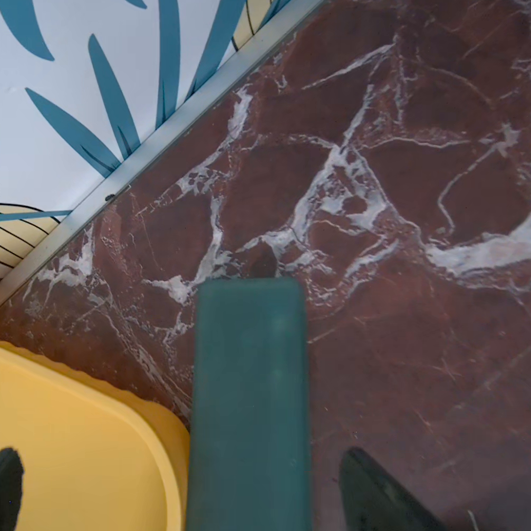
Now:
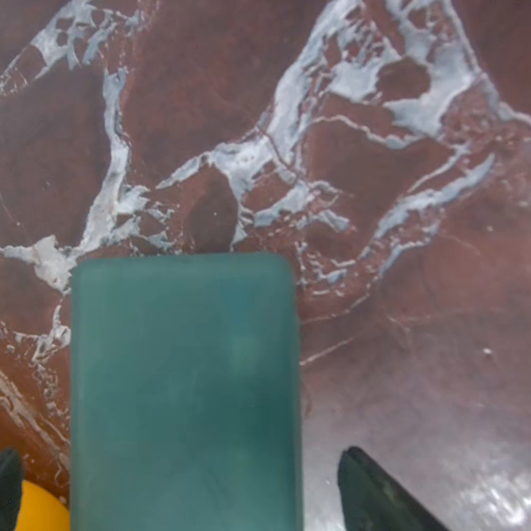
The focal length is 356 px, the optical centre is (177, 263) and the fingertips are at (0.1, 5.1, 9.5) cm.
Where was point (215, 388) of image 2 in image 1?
[265, 338]
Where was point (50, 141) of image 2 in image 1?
[182, 228]
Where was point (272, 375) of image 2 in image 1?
[293, 337]
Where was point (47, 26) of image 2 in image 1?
[184, 176]
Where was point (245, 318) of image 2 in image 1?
[282, 308]
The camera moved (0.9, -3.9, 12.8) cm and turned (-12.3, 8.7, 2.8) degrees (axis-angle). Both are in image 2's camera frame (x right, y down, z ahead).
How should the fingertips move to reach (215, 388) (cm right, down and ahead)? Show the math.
Match in image 1: (265, 338)
Lens distortion: small
Without the rotation = (265, 338) rotated by (12.3, -8.7, -2.8) degrees = (209, 257)
Disparity in y = 257 - 388 = -131 px
Pixels from centre = 257 - 263 = -6 px
Depth = (focal length * move down - pixels from centre * move ahead) / disparity = (356 * (-3.9) - (-6) * 12.8) / (-131) = (-1388.4 - (-76.8)) / (-131) = -1311.6 / (-131) = 10.0 cm
Right of the camera: about 1.1 cm
Down from the camera: about 3.3 cm
From the fingertips = (right, down, depth) - fingertips = (1.1, 3.3, 10.0) - (0.1, 5.1, 9.5) = (1.0, -1.8, 0.5) cm
Would the fingertips close on that exact spot? maybe
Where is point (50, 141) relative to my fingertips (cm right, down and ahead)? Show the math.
Match in image 1: (182, 228)
Lens distortion: small
Without the rotation = (182, 228) rotated by (12.3, -8.7, -2.8) degrees = (123, 148)
Disparity in x = 123 - 50 = 73 px
Pixels from centre = 123 - 177 = -54 px
Depth = (focal length * move right - pixels from centre * move ahead) / disparity = (356 * 0.9 - (-54) * 12.8) / 73 = (320.4 - (-691.2)) / 73 = 1011.6 / 73 = 13.9 cm
Right of the camera: about -4.9 cm
Down from the camera: about -4.4 cm
From the fingertips = (right, down, depth) - fingertips = (-4.9, -4.4, 13.9) - (0.1, 5.1, 9.5) = (-5.0, -9.5, 4.4) cm
Would the fingertips close on that exact spot? no
